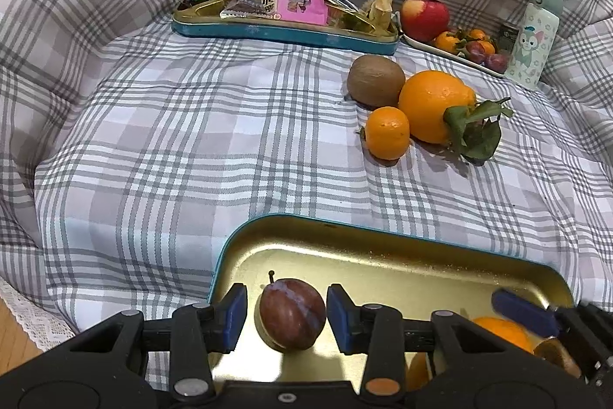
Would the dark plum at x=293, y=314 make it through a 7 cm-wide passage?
yes
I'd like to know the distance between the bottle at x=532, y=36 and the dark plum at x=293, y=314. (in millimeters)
553 mm
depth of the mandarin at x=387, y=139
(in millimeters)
244 mm
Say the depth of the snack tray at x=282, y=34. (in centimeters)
35.6 cm
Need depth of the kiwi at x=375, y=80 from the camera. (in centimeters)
28.0 cm
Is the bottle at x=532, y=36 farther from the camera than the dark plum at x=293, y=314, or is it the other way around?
the bottle
